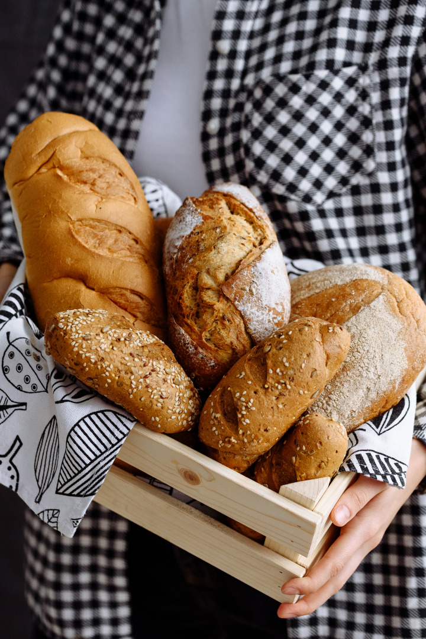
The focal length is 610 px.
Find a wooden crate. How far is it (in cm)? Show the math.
Position in the image: (228, 500)
Endpoints: (110, 470), (324, 550)
Size in pixels = sqrt((324 - 110)**2 + (550 - 470)**2) = 228 px
True size ~ 17.0 cm
Depth = focal length * true size / size in pixels = 610 * 17.0 / 228 = 45.5 cm
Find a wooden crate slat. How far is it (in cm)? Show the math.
Position in the image: (198, 533)
Endpoints: (104, 483), (296, 598)
Size in pixels = sqrt((296 - 104)**2 + (598 - 483)**2) = 224 px
True size ~ 17.7 cm
Depth = focal length * true size / size in pixels = 610 * 17.7 / 224 = 48.2 cm
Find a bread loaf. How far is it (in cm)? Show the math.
Position in the image: (83, 223)
Endpoints: (37, 118), (138, 327)
Size in pixels = sqrt((138 - 37)**2 + (327 - 118)**2) = 232 px
True size ~ 20.0 cm
Depth = focal length * true size / size in pixels = 610 * 20.0 / 232 = 52.6 cm
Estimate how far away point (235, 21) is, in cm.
63.9
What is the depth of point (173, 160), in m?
0.70
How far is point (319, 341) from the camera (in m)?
0.43
